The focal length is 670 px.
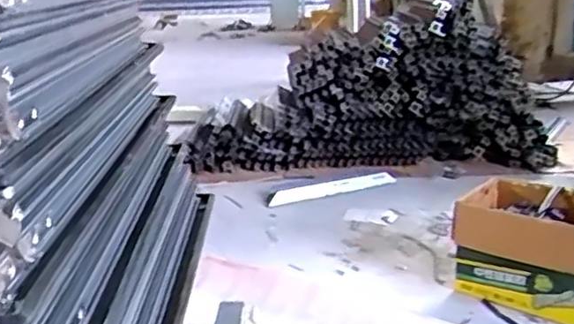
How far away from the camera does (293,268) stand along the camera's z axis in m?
1.79

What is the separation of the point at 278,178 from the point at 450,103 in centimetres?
70.4

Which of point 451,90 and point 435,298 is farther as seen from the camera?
point 451,90

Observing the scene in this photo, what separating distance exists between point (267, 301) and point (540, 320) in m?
0.63

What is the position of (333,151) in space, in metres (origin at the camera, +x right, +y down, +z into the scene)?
(0.181, -0.041, 2.614)

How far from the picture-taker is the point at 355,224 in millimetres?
2074

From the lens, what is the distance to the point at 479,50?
8.020 ft

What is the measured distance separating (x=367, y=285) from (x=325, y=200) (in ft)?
1.96

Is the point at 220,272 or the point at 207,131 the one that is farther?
the point at 207,131

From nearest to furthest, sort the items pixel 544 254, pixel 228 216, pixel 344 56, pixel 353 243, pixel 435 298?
pixel 544 254 < pixel 435 298 < pixel 353 243 < pixel 228 216 < pixel 344 56

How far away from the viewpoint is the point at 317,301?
1648 mm

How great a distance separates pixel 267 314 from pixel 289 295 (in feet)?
0.52

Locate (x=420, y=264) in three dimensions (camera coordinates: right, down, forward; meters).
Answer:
(0.358, 0.276, 1.810)

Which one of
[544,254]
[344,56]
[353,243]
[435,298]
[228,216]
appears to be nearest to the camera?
[544,254]

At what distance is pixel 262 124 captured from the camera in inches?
103.44

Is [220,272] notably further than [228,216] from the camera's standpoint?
No

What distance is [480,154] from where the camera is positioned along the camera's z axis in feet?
8.55

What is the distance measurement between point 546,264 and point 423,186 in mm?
1023

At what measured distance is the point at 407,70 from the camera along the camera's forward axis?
2476 mm

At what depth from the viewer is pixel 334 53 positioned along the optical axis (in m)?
2.48

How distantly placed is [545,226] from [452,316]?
29.9 centimetres

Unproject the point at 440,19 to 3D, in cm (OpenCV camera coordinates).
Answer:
(53.8, -49.7, 239.1)

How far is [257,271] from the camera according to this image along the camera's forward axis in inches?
66.36
